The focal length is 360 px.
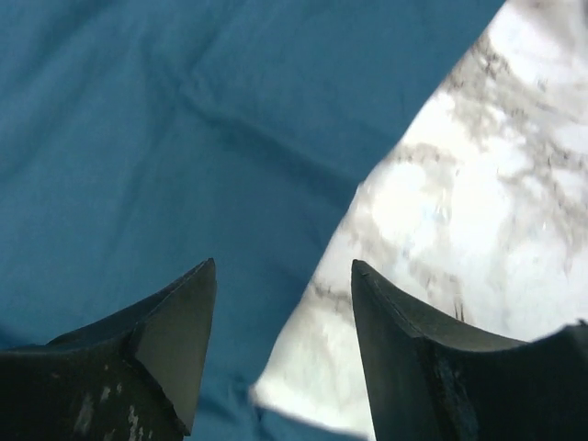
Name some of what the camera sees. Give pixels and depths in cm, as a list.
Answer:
- fabric (138,119): 20.5 cm

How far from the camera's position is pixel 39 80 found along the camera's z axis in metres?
0.202

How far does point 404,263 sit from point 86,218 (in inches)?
7.68

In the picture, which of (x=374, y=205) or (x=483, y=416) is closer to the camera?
(x=483, y=416)

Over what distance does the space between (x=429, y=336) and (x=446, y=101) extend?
0.553 ft

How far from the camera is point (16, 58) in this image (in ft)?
0.657

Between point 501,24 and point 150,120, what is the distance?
0.202 metres

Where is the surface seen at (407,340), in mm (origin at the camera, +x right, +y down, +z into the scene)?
(22, 23, 71)

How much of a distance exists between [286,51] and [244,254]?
11.8cm

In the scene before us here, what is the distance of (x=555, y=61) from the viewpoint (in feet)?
0.642

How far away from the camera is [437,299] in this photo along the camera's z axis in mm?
221

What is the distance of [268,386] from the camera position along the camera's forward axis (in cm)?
23.3

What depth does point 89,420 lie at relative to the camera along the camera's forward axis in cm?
6.3

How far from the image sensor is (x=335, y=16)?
0.194 meters

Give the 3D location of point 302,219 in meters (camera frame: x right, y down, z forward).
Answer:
(0.003, -0.002, 0.214)

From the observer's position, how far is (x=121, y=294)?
0.224m

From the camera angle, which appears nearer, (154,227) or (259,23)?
(259,23)

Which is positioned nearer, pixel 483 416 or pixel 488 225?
pixel 483 416
